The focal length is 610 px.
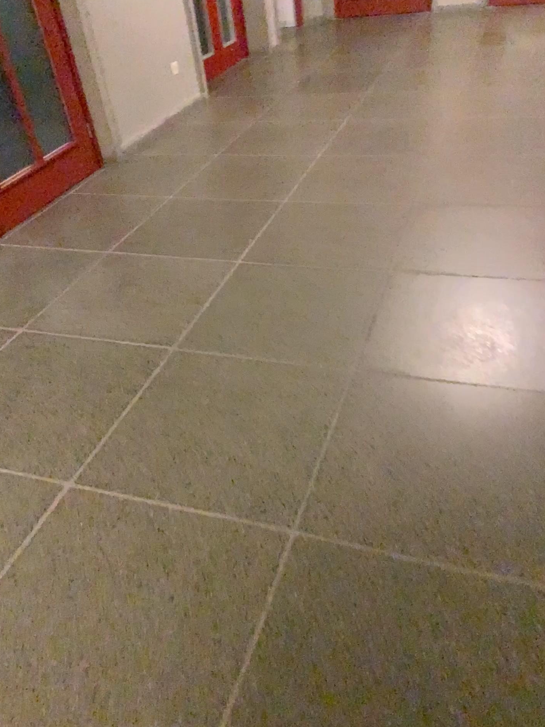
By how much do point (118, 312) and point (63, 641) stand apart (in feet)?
4.67

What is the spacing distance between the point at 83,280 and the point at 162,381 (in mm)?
943

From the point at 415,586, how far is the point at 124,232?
2413mm

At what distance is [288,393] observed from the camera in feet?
6.57

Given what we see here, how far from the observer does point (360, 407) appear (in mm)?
1910

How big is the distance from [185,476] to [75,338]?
3.08 feet

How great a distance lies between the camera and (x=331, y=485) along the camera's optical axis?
1.68 meters

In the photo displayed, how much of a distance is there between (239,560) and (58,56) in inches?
128

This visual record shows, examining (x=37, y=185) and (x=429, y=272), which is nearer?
(x=429, y=272)

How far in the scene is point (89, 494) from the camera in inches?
69.2

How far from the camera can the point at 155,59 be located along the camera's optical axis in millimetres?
4484

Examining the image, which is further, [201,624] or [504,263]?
[504,263]

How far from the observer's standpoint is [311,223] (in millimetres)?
3012

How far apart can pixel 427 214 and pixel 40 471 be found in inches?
82.5

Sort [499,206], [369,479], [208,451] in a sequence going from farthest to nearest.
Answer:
[499,206], [208,451], [369,479]

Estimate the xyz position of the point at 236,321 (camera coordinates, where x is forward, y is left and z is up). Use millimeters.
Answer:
(2379, 139, 164)

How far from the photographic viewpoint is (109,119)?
3.92m

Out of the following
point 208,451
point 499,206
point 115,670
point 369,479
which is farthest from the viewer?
point 499,206

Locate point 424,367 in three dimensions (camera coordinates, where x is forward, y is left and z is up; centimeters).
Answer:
(203, -51, -1)

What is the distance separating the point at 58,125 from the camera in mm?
3641

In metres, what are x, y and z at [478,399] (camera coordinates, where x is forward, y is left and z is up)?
(1.88, -0.64, -0.11)

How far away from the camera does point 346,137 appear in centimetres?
404

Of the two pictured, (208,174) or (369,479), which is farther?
(208,174)
